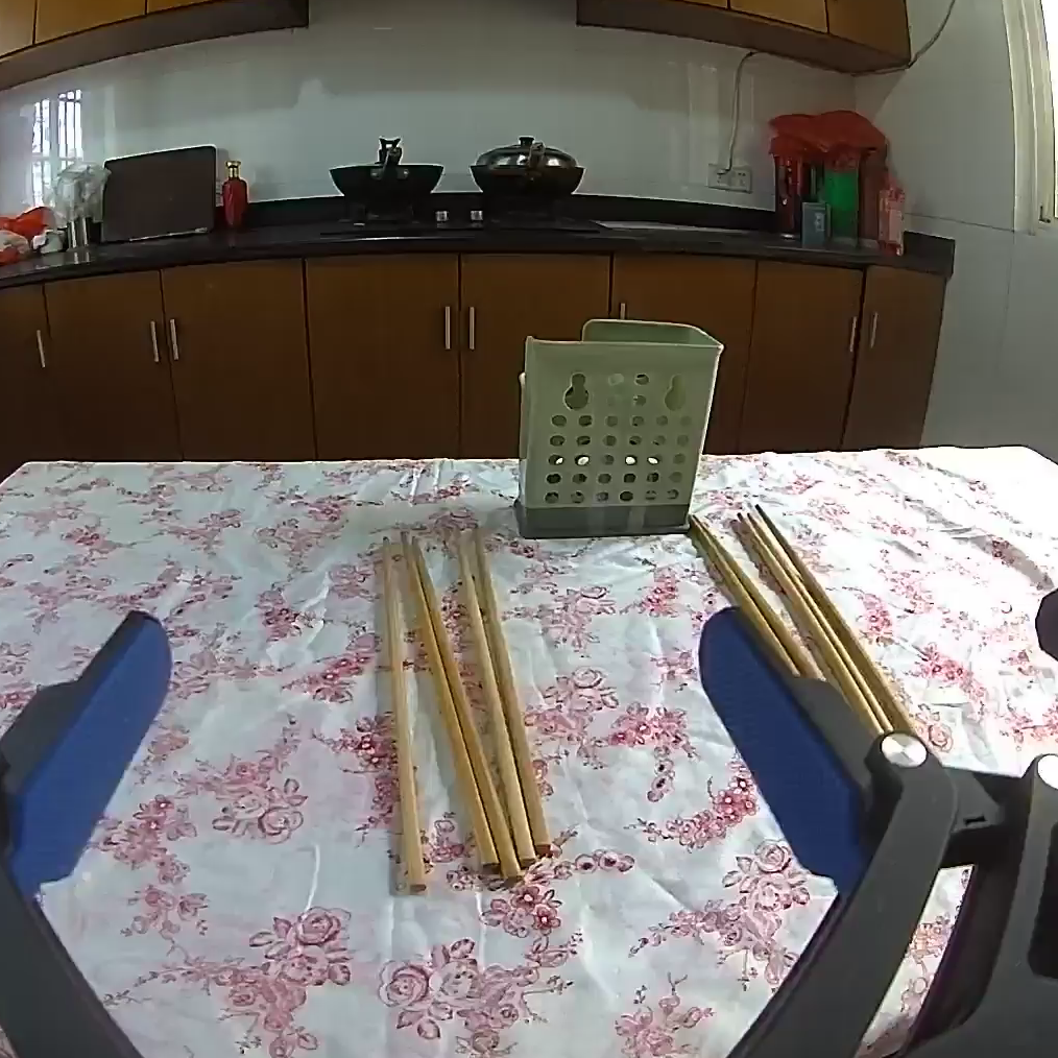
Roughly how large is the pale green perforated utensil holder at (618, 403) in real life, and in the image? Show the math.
Actual span ≈ 15.7 cm
Opposite edges: (611, 534), (625, 322)
Span in the image = √((625 − 611)² + (534 − 322)²) = 212 px
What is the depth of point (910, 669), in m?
0.285
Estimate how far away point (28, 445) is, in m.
1.674
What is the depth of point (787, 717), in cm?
8.1
